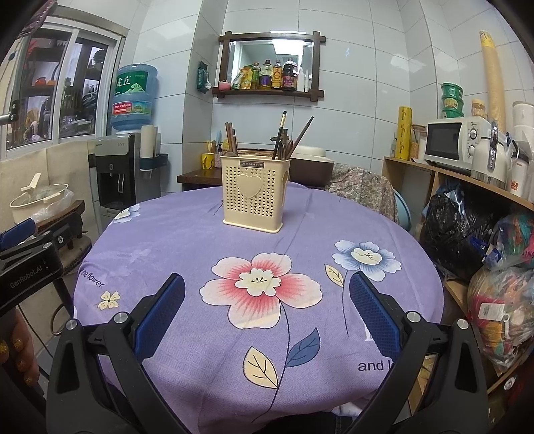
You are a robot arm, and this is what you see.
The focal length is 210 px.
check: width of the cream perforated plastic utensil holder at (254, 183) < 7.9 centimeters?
no

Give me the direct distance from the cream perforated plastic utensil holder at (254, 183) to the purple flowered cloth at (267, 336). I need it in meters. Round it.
About 0.30 meters, straight-line.

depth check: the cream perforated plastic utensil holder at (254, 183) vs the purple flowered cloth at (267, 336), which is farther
The cream perforated plastic utensil holder is farther.

